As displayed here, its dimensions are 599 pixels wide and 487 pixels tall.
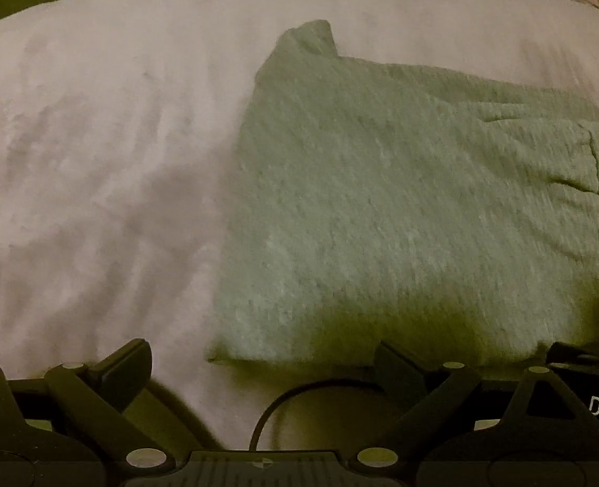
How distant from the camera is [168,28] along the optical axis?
0.37 m

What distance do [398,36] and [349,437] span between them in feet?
1.25

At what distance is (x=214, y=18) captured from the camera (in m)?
0.38

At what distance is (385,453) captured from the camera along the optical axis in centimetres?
6.3

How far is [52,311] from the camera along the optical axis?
24.1 centimetres

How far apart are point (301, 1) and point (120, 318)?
384 mm

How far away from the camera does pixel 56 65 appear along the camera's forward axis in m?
0.36

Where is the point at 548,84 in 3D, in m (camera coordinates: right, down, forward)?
(0.281, -0.175, 0.346)

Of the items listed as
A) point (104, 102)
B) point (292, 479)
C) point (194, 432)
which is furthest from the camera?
point (104, 102)

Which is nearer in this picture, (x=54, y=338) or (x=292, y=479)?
(x=292, y=479)

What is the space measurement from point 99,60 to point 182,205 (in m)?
0.23

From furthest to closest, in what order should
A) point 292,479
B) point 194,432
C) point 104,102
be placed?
point 104,102, point 194,432, point 292,479

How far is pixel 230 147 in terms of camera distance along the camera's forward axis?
29.5 cm

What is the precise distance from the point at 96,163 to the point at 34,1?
1408 millimetres

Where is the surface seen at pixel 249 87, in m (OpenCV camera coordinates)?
(-0.042, -0.136, 0.324)

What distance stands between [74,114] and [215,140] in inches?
6.10

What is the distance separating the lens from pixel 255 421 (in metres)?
0.22

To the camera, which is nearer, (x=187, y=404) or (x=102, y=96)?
(x=187, y=404)

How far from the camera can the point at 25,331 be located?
0.23 metres

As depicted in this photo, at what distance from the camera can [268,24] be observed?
1.209 feet

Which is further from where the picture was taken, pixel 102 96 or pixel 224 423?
pixel 102 96

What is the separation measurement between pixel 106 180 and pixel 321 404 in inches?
9.08

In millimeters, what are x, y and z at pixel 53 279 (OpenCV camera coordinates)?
(-182, 26, 250)
